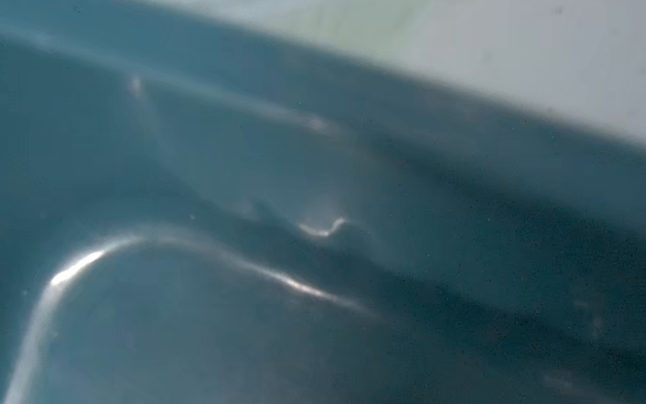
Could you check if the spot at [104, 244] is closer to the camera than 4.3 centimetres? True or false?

false

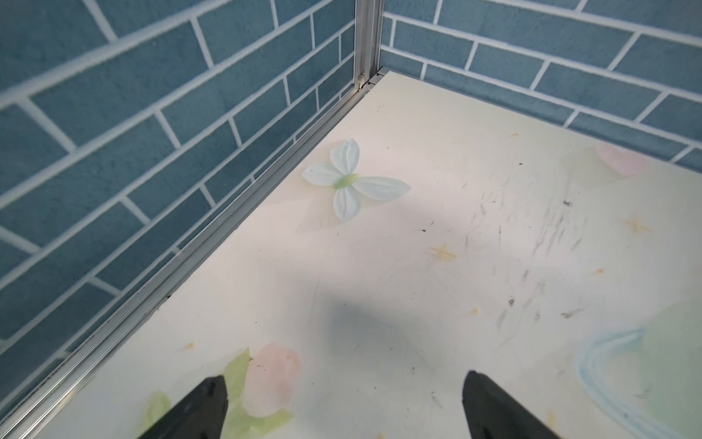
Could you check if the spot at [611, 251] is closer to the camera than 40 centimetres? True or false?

true

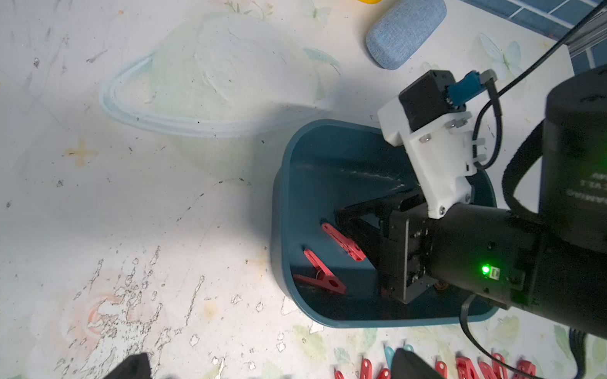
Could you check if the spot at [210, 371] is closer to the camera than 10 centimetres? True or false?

false

